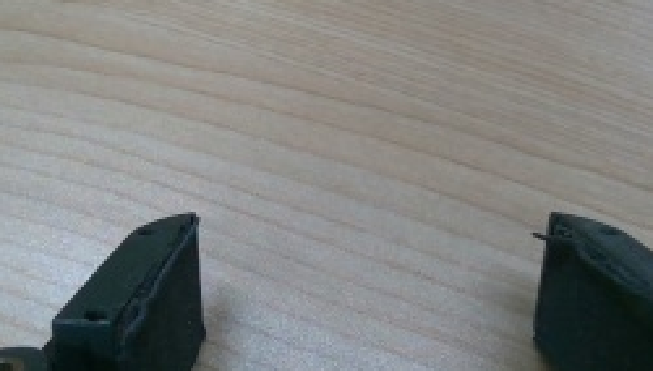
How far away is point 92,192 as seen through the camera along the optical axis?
0.408ft

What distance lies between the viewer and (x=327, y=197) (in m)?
0.124

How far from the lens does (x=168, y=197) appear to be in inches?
4.88

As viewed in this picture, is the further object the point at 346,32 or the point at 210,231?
the point at 346,32

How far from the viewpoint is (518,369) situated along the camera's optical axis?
0.105m

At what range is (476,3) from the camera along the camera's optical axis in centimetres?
15.7

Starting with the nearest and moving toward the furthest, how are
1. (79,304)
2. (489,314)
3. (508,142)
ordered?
1. (79,304)
2. (489,314)
3. (508,142)

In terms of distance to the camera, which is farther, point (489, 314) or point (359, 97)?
point (359, 97)

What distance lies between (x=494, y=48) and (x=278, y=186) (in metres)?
0.069

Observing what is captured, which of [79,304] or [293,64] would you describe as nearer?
[79,304]

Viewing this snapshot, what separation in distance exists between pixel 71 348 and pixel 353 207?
0.236ft

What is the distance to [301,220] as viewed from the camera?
121mm

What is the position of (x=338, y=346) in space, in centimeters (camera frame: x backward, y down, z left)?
(-10.7, 3.1, -0.2)

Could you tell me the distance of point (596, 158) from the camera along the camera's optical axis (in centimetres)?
13.1

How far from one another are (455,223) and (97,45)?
101 mm

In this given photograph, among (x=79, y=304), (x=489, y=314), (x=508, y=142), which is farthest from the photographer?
(x=508, y=142)

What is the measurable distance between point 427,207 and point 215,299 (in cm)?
4.9

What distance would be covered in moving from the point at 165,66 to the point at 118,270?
83 mm

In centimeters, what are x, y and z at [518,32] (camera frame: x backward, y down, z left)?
(-15.2, -4.0, -5.0)

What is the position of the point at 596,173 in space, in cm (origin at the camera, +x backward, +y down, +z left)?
(-12.9, -0.3, -6.1)

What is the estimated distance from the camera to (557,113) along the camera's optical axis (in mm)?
137

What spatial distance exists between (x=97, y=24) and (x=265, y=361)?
101 mm

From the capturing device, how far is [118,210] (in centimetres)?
12.2
